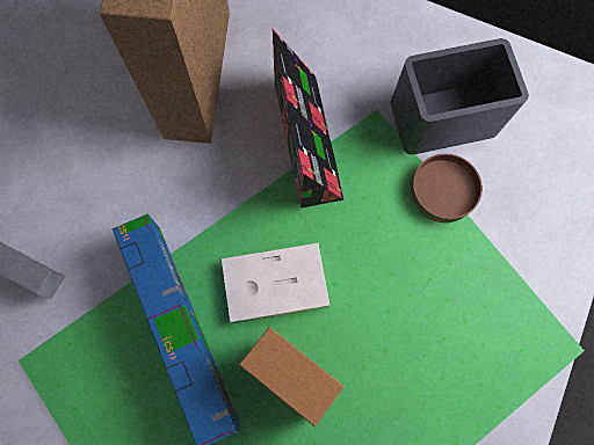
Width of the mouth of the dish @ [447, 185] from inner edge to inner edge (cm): 6.5
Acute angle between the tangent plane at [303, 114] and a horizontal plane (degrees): 66
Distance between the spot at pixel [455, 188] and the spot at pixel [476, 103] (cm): 10.0
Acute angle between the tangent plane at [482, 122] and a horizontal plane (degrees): 90
